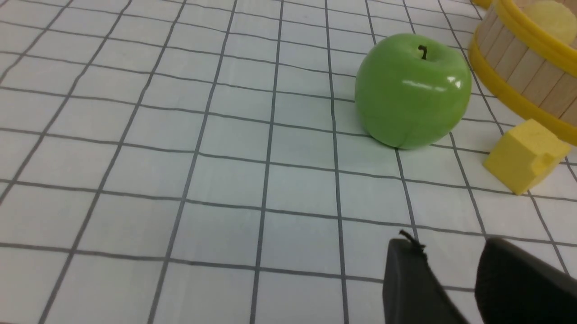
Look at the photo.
Sorting detections by x descending, would the green apple come after or before an object sitting exactly at the image centre?

Before

Suppose another picture is butted against this photo's left edge. Is the green apple nearer that shared border than the opposite edge?

No

